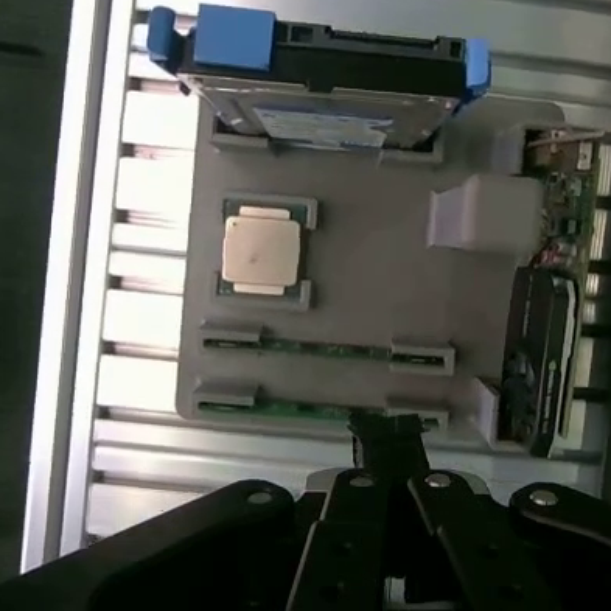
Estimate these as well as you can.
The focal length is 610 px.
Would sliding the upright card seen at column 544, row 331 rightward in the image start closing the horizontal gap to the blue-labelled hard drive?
no
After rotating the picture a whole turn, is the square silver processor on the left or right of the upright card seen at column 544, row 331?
left
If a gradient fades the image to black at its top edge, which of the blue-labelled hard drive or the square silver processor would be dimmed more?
the blue-labelled hard drive
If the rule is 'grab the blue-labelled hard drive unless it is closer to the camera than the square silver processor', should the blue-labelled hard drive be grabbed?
no
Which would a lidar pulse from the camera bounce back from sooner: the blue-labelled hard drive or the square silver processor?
the blue-labelled hard drive
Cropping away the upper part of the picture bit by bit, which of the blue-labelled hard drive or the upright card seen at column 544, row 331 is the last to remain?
the upright card
